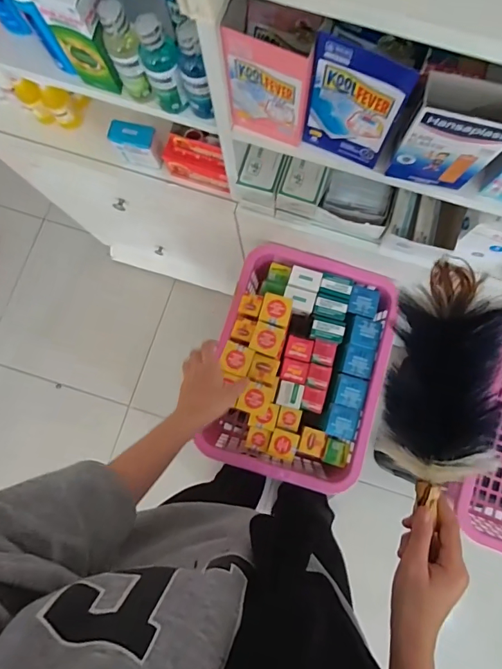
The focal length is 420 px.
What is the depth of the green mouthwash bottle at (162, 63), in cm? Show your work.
Opposite edges: (149, 13), (171, 114)
True span ≈ 11.6 cm
Span in the image = √((171 − 149)² + (114 − 13)²) = 103 px
Distance from the camera = focal length × true span ÷ span in the image = 420 × 11.6 ÷ 103 = 47.3 cm
